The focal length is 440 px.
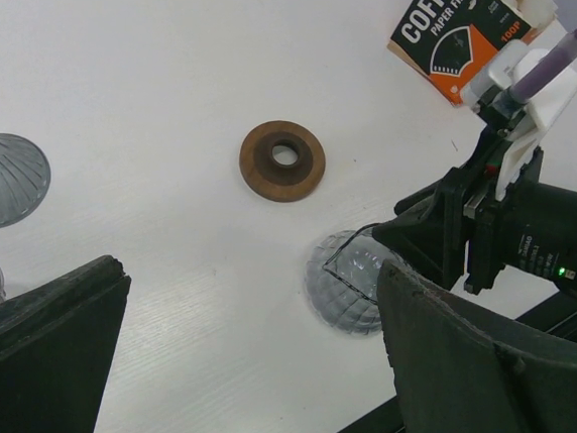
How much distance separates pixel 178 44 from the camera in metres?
0.543

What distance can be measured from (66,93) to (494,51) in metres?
0.500

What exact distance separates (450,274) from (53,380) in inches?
10.76

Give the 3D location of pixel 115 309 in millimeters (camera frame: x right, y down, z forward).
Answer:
(-55, 30, 136)

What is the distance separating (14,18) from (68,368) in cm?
56.7

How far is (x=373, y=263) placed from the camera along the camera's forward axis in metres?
0.395

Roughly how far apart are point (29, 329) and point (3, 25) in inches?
22.35

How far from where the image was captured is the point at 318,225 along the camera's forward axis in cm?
49.7

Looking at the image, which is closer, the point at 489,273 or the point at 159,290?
the point at 489,273

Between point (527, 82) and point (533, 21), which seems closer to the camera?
point (527, 82)

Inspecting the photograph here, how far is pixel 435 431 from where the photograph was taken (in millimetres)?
98

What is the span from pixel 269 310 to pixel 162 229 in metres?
0.141

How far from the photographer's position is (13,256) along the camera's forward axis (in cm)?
41.9

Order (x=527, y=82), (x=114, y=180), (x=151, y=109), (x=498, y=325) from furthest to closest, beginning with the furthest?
(x=151, y=109) → (x=114, y=180) → (x=527, y=82) → (x=498, y=325)

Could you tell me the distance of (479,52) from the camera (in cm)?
53.2

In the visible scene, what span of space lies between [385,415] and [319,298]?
134 mm

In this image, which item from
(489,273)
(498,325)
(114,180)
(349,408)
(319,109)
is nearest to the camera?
(498,325)

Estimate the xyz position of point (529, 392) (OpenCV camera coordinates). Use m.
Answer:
(0.034, 0.025, 0.063)

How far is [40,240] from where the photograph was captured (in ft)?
1.410

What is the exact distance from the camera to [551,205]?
0.858 feet

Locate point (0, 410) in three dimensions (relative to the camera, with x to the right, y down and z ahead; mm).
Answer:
(-54, 36, 77)

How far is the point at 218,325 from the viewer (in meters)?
0.438
